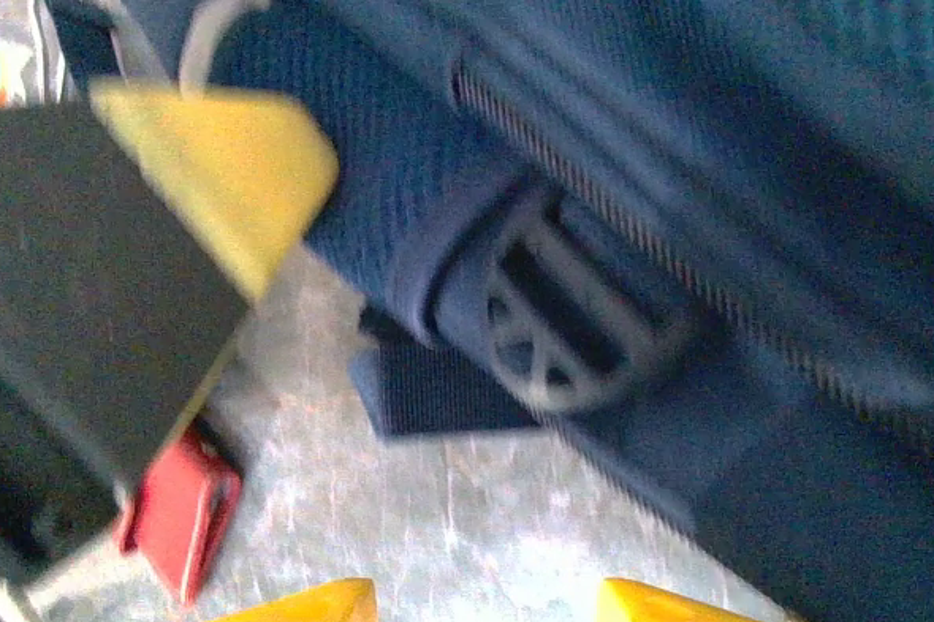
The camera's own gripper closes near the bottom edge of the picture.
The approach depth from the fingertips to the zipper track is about 2.7 cm.
